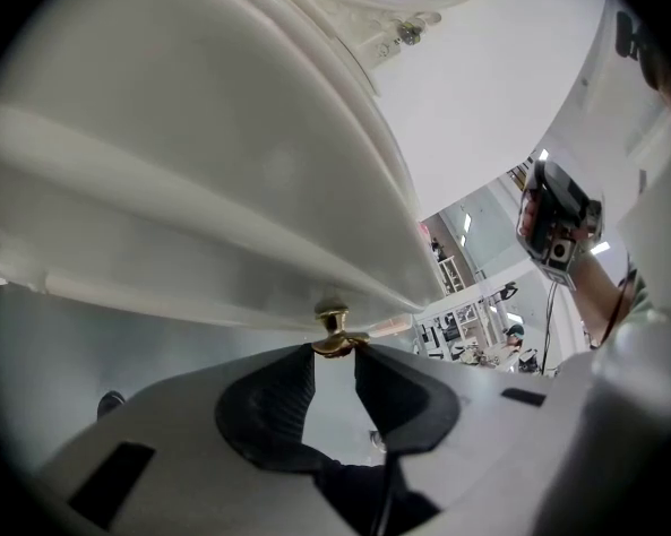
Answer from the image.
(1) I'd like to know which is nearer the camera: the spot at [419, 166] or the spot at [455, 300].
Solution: spot at [419, 166]
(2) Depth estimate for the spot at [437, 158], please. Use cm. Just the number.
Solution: 73.3
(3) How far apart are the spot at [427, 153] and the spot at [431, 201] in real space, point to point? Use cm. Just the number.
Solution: 57.9
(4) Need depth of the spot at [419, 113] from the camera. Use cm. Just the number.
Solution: 47.0
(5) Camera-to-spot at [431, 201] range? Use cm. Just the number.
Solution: 117.5
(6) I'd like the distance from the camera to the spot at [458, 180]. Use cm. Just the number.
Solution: 98.2
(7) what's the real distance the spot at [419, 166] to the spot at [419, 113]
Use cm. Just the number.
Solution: 32.3
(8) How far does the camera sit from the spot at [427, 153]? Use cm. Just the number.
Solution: 68.0
